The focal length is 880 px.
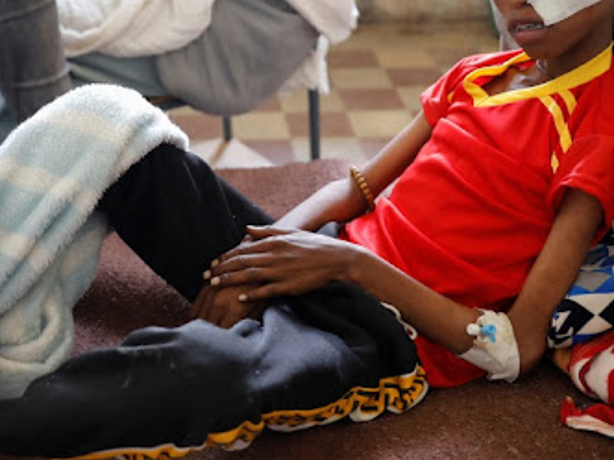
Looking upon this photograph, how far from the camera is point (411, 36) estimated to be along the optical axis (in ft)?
11.4

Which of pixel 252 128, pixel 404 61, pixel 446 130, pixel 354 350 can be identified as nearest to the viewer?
pixel 354 350

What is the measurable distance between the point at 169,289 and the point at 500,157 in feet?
1.59

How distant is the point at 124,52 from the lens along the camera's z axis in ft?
5.32

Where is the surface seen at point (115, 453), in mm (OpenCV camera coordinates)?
(-174, 201, 802)

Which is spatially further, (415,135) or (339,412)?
(415,135)

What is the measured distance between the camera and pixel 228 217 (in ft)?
3.45

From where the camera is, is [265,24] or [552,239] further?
[265,24]

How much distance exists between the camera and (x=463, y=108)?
1.12 metres

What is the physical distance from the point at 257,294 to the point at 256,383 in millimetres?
134

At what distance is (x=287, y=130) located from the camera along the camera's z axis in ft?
8.83

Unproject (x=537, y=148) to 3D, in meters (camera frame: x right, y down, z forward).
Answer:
(0.25, -0.09, 1.01)

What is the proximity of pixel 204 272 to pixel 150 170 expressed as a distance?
5.5 inches

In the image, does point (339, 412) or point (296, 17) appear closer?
point (339, 412)

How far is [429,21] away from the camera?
3.61m

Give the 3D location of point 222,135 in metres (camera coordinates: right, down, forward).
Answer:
(-0.25, -0.28, 2.60)

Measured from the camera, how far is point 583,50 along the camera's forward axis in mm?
1013

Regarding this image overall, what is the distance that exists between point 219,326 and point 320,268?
4.9 inches

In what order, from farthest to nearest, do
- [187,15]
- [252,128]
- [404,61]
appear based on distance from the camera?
1. [404,61]
2. [252,128]
3. [187,15]

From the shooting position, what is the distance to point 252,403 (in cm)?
83

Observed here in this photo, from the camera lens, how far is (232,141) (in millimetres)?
2591

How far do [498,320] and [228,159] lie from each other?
1568mm

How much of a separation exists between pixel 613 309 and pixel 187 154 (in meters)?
0.49
